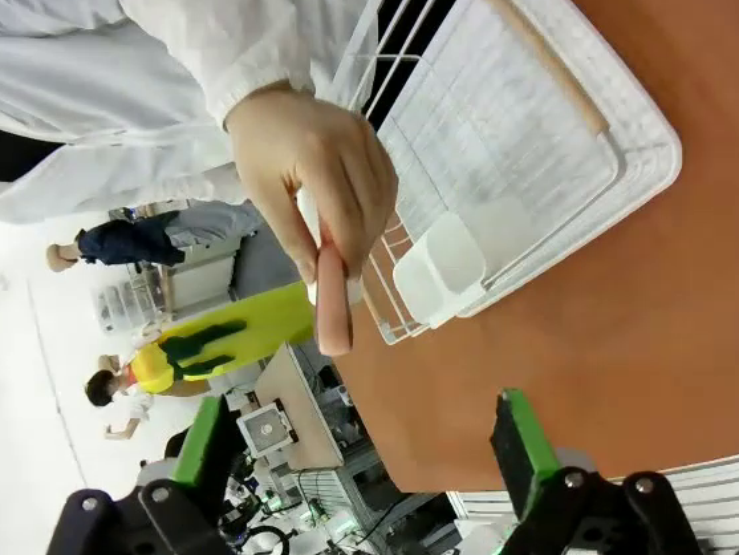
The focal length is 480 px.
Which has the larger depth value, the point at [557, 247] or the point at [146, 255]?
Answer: the point at [146, 255]
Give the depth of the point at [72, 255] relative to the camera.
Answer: approx. 7.9 ft
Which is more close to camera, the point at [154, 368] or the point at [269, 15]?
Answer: the point at [269, 15]
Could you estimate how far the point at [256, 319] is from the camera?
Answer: approx. 10.0 ft
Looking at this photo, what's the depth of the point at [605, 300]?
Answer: approx. 1.6 ft
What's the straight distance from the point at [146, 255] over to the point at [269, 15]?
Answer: approx. 8.5 ft
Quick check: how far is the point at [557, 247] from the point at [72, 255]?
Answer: approx. 8.8 ft
